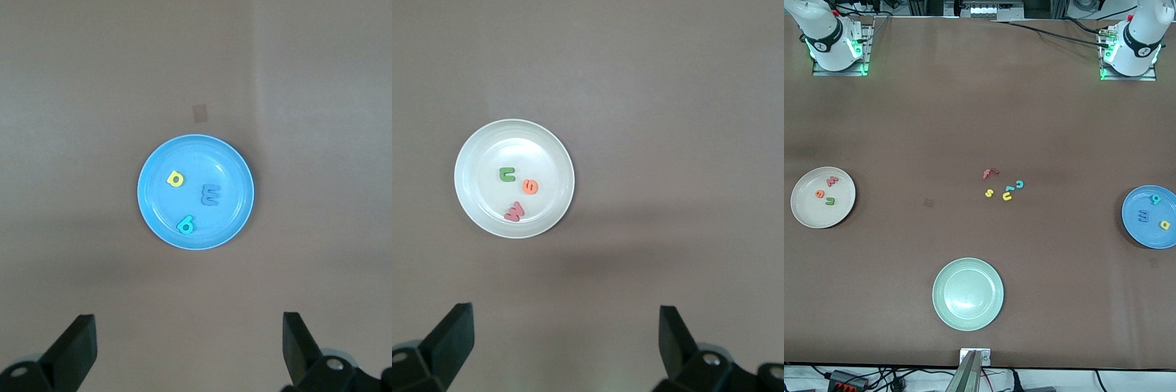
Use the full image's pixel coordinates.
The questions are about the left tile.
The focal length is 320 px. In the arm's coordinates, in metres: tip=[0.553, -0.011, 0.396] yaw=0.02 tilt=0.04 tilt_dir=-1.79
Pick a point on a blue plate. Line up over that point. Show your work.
Blue plate: at (195, 146)
Going straight down, the gripper lands at: (207, 206)
Error right in the image ≈ -0.017 m
Error up in the image ≈ 0.103 m
Image right, in the arm's axes = (cos(yaw), sin(yaw)) = (cos(0.02), sin(0.02)) = (1.000, 0.020)
Image up, in the arm's axes = (-sin(yaw), cos(yaw)) = (-0.020, 1.000)
Move = error right × image right + error up × image up = -0.017 × (1.000, 0.020) + 0.103 × (-0.020, 1.000) = (-0.019, 0.103) m
Target = tip + move = (0.553, -0.011) + (-0.019, 0.103) = (0.534, 0.092) m
Length of the move = √((-0.019)² + 0.103²) = 0.105 m
Already lined up (within 0.02 m)? 0.105 ≥ 0.02, so no
